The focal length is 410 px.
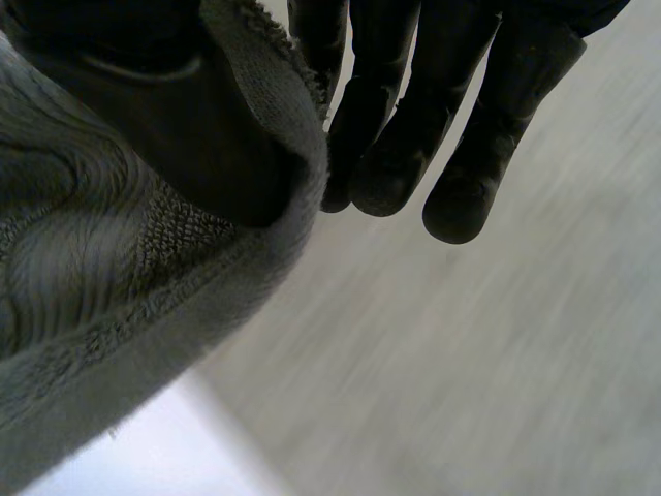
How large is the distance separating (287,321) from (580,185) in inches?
16.40

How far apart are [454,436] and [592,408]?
15.5cm

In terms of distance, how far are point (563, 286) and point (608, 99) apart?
23.6 cm

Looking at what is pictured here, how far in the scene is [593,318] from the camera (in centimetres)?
46.3

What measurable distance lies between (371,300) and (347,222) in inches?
4.49

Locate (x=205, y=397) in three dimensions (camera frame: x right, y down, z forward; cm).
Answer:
(-18.0, 22.6, 60.1)

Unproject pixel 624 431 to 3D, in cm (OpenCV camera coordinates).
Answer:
(32.3, 20.3, 43.8)

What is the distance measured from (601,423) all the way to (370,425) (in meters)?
0.262

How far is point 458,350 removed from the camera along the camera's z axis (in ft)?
1.656

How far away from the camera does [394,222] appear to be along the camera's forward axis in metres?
0.557

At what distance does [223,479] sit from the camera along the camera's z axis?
1.649ft

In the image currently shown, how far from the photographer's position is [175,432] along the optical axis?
51.2 cm

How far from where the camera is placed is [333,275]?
0.572 metres

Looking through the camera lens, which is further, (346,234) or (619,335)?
(346,234)

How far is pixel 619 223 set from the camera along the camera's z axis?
1.534ft

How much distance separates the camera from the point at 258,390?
0.577m

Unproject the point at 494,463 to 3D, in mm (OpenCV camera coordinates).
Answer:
(196, 256, 472)

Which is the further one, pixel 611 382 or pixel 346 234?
pixel 346 234

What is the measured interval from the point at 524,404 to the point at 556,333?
0.091 m

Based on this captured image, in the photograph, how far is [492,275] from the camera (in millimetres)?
507

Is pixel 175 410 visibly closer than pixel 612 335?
No
